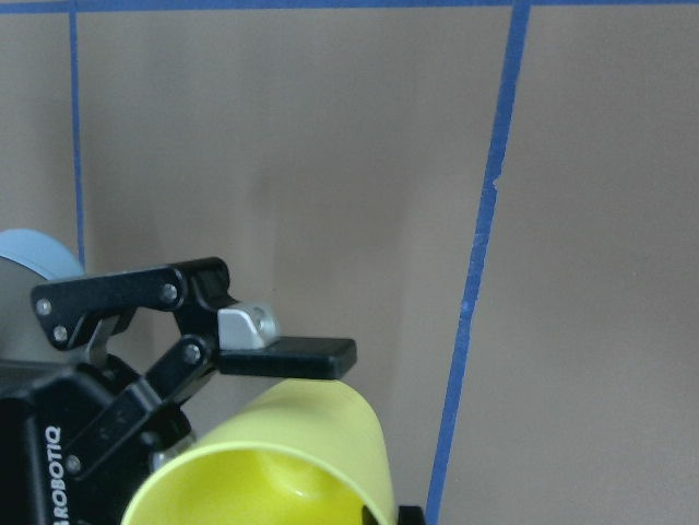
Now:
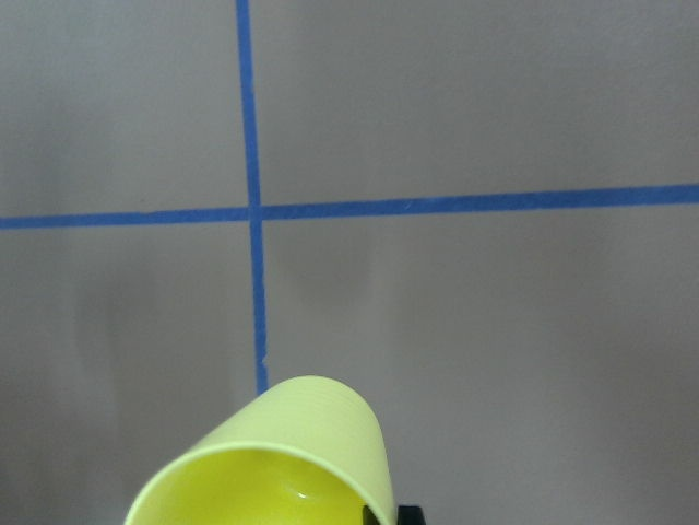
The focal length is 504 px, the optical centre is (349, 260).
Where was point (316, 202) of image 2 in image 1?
out of view
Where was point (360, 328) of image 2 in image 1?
[643, 152]
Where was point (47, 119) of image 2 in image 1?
out of view
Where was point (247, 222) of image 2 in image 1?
[509, 7]
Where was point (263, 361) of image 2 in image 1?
[494, 182]
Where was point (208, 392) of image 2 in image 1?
[413, 214]
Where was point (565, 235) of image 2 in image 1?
out of view
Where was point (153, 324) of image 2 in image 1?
[357, 129]
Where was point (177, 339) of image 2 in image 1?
[385, 150]
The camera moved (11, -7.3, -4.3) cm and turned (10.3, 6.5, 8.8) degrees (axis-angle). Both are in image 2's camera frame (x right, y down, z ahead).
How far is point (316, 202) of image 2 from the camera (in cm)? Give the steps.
In image 1: out of view, so can't triangulate
Estimated depth ≈ 33.5 cm
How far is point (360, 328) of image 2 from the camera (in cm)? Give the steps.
In image 1: (643, 152)
Lens distortion: small
With the camera's turn undone = (643, 152) rotated by (-10.3, -6.5, -8.8) degrees = (553, 212)
Shift in x = 553 − 360 = 193 px
Pixels from centre = 553 − 349 = 204 px
Depth = (focal length × move right − pixels from centre × move ahead) / shift = (504 × 11 − 204 × (-4.3)) / 193 = (5544 − (-877.2)) / 193 = 6421.2 / 193 = 33.3 cm
